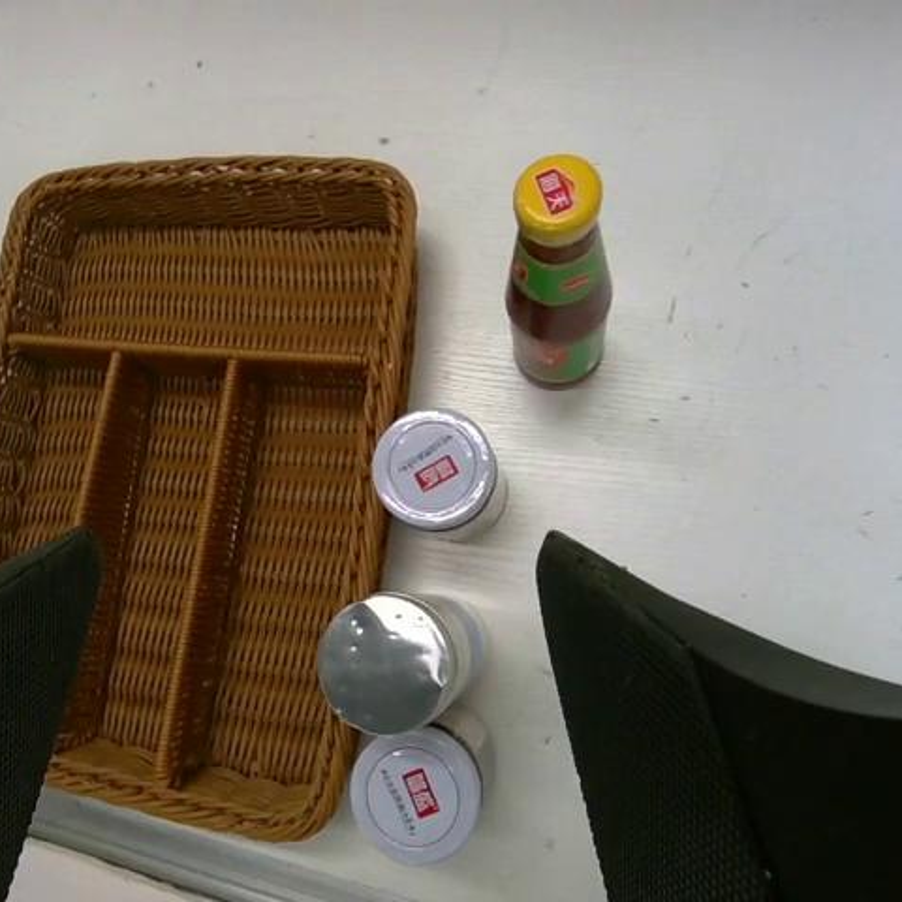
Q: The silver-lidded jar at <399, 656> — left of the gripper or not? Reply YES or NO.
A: NO
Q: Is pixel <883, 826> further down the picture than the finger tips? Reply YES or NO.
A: YES
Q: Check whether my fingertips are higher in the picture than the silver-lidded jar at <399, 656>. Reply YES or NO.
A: YES
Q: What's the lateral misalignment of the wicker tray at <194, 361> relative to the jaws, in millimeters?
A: Left: 93 millimeters
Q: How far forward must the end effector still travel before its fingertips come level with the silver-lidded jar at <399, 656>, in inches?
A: 1.9 inches
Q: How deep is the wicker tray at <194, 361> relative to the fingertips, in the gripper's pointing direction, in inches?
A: 10.4 inches
